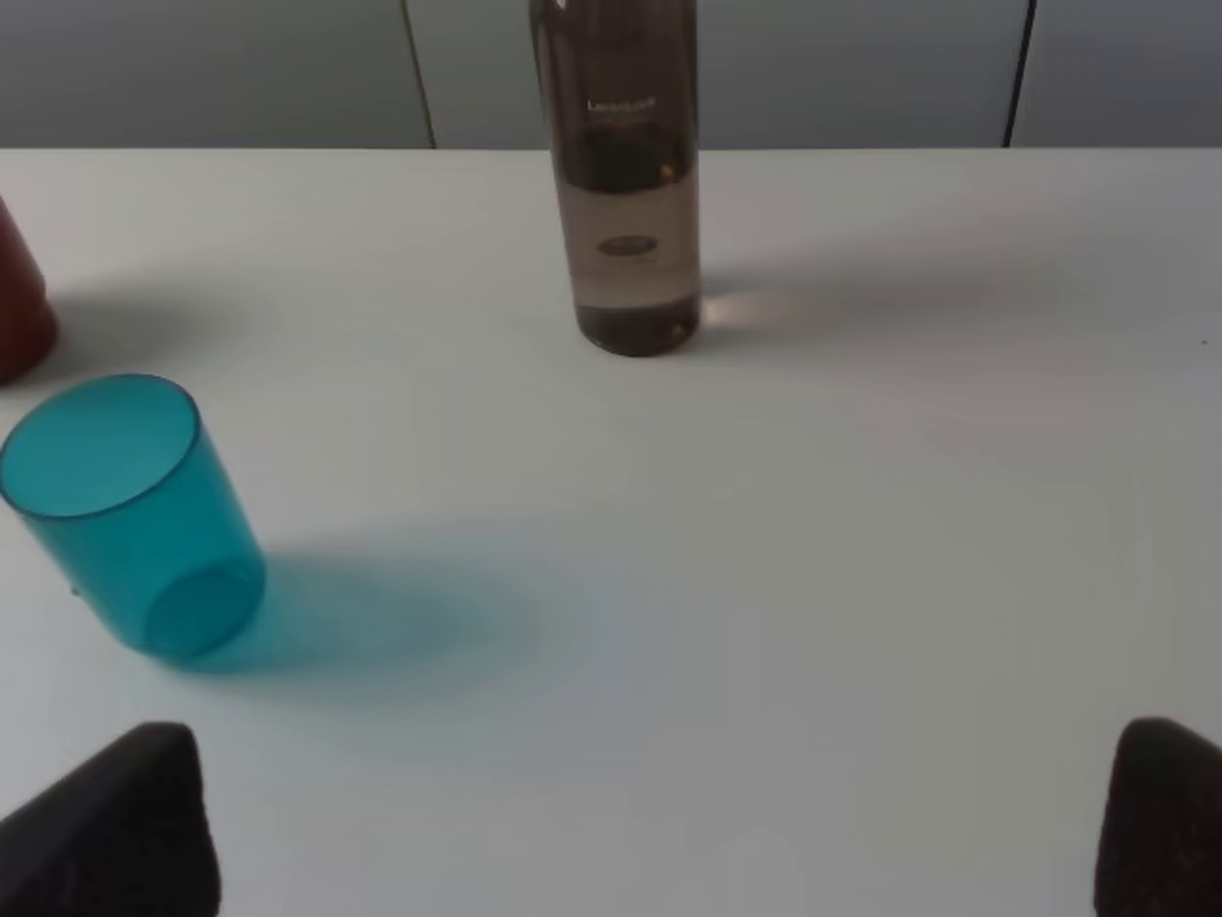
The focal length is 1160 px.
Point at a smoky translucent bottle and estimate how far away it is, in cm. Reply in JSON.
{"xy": [615, 182], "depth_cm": 49.3}
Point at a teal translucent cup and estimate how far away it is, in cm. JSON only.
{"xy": [132, 512], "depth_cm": 38.2}
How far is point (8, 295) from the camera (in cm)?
55.4
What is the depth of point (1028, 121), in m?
0.833
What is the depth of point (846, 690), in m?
0.428
